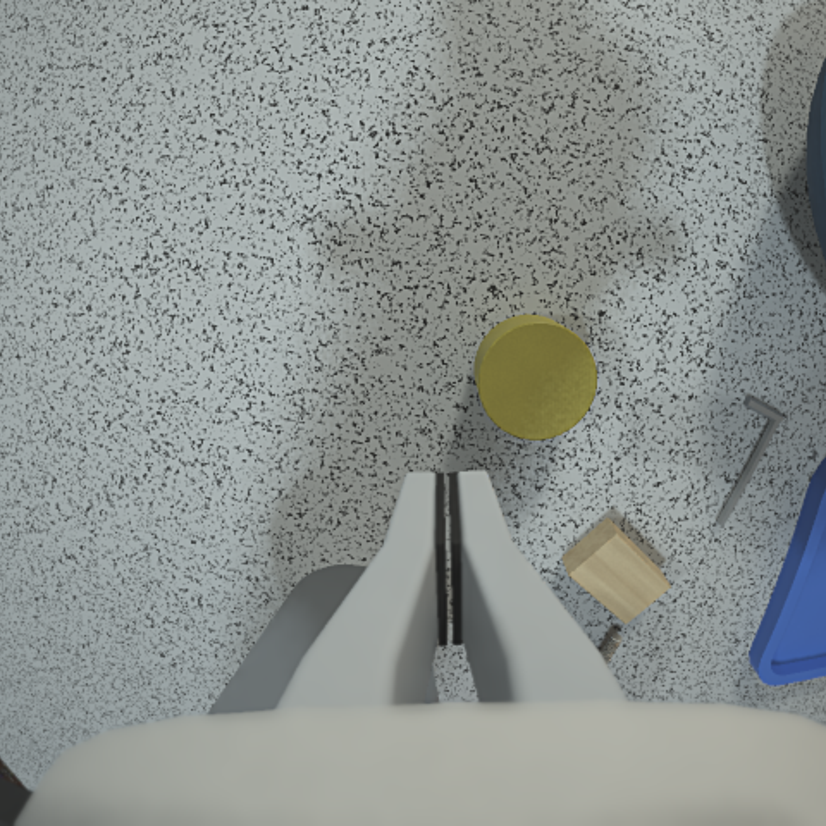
the point at (510, 499) side relative to gripper (left/right): Right
the block at (615, 572) from fingertips, gripper axes: Right by 6.6 centimeters, down by 6.1 centimeters, forward by 6.5 centimeters
gripper tip distance to the cylinder at (534, 377): 6.7 centimeters
the hex key at (756, 455) L-R distance from jaws: Right by 12.8 centimeters
gripper lateral delta to the point at (690, 381): Right by 9.3 centimeters
offset to the point at (166, 209), gripper frame: Left by 10.3 centimeters, up by 7.7 centimeters, forward by 8.3 centimeters
forward reach from the jaw tips to the hex key at (756, 455): 7.7 centimeters
gripper line to the point at (690, 381), vertical (wrist cam): Up by 1.2 centimeters
